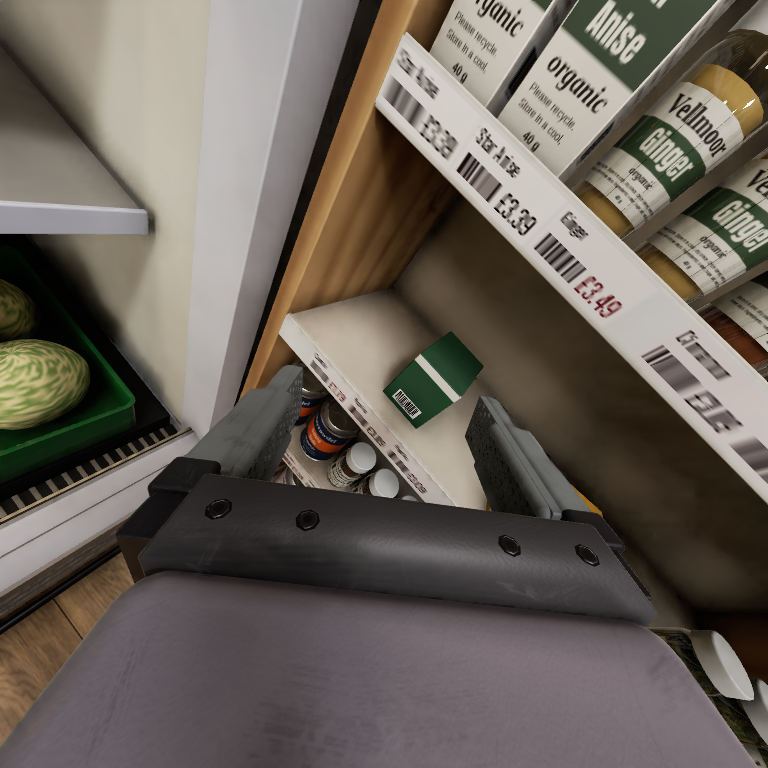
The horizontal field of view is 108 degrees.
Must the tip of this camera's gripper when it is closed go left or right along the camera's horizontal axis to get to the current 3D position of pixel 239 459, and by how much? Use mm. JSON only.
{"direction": "left", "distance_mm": 45}

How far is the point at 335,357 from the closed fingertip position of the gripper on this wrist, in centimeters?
17.7

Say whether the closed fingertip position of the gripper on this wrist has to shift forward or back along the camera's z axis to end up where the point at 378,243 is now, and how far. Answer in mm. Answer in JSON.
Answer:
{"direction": "forward", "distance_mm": 177}

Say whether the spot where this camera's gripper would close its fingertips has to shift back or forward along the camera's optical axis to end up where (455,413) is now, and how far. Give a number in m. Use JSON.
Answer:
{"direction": "forward", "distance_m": 0.228}

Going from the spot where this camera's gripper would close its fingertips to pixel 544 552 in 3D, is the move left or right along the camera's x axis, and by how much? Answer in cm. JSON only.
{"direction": "right", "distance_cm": 3.2}

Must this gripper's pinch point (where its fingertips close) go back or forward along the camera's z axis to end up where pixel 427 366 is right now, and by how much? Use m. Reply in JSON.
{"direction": "forward", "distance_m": 0.125}

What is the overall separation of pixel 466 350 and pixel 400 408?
0.107 metres

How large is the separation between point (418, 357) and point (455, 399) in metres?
0.056

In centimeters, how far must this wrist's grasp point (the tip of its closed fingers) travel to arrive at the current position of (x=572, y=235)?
13.9

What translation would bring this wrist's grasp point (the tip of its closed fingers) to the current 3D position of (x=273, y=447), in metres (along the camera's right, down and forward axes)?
(-0.048, 0.015, -0.041)

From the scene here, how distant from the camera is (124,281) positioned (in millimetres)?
430

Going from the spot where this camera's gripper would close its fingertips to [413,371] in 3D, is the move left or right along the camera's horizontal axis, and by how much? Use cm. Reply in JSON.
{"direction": "right", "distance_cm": 2.8}

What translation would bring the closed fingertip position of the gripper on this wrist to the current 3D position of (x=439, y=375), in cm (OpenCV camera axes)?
(5.3, -1.9, 12.2)

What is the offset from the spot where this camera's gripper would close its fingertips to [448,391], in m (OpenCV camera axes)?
(0.062, -0.003, 0.124)

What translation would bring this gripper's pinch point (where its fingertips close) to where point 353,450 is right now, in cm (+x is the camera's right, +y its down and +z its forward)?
(-4.7, 8.6, 24.7)

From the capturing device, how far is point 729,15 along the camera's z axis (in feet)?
0.745

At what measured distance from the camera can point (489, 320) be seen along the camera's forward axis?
16.70 inches

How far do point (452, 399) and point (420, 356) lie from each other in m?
0.054

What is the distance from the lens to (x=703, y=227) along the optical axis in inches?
5.60

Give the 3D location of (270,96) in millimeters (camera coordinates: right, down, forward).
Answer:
(-72, -182, 174)
